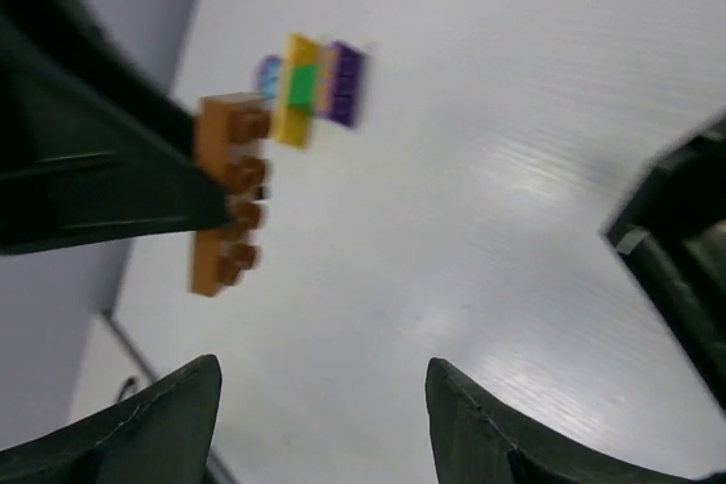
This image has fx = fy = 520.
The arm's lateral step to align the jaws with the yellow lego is 39 millimeters left.
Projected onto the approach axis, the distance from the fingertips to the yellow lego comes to 333 millimeters.
